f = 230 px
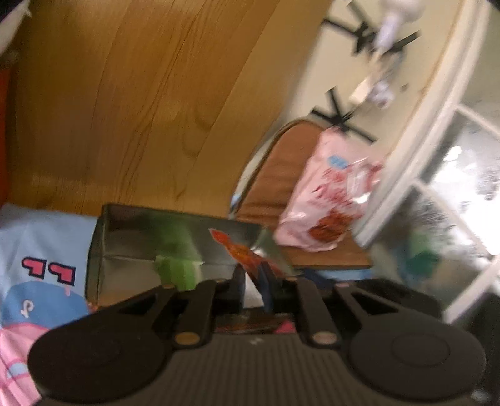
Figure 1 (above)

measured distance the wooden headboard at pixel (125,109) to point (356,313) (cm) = 32
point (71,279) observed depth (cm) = 19
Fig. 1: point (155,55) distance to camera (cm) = 22
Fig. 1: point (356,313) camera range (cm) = 7
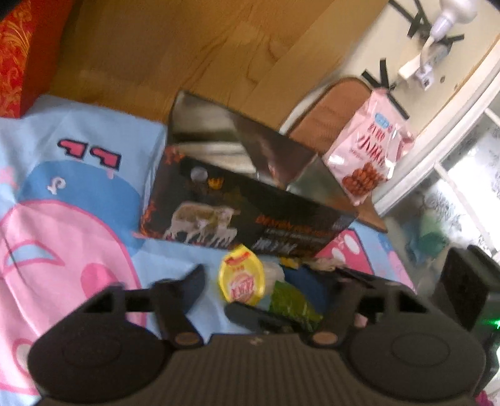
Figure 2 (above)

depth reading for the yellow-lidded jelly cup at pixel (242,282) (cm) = 17
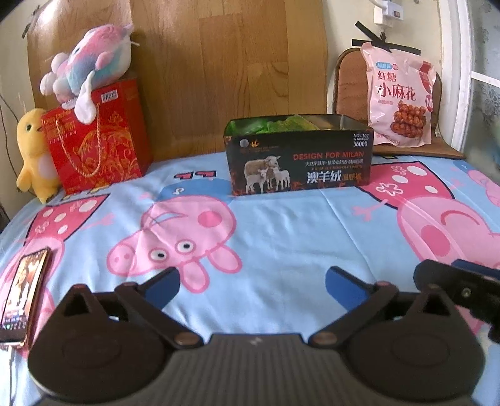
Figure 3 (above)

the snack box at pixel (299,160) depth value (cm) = 29
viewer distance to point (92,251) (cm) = 24
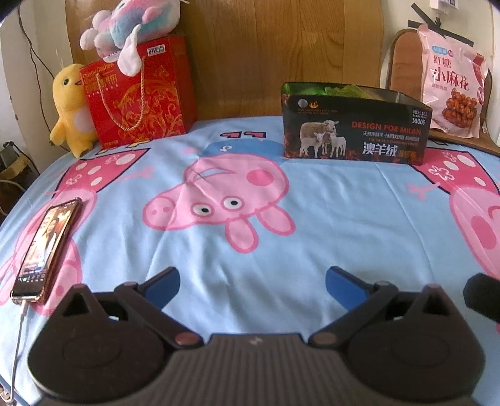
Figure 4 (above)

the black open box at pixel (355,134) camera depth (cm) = 25
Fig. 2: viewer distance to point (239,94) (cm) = 34
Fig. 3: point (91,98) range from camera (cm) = 30
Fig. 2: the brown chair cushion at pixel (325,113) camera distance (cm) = 40
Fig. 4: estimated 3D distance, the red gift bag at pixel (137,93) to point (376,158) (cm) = 41
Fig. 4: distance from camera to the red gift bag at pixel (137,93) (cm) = 34
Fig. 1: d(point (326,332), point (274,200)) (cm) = 40
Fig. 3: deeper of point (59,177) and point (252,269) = point (59,177)
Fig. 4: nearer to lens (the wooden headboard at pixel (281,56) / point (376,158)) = point (376,158)
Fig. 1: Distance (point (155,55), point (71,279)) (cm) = 28
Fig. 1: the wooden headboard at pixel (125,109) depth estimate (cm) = 25
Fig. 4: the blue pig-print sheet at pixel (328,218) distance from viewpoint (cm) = 20
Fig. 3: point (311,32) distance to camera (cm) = 36
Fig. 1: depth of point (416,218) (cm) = 54
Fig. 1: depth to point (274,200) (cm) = 46
